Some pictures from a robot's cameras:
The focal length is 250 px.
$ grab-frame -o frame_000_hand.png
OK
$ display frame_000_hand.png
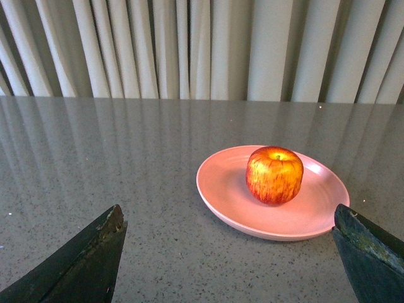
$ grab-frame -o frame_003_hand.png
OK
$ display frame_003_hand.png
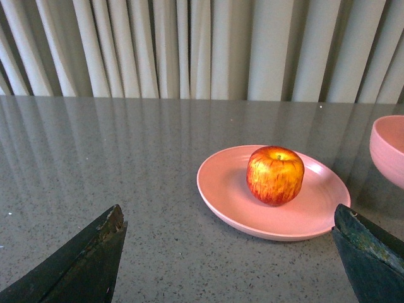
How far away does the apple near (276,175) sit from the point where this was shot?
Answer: roughly 28.9 cm
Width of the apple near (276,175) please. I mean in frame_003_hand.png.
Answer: roughly 6.5 cm
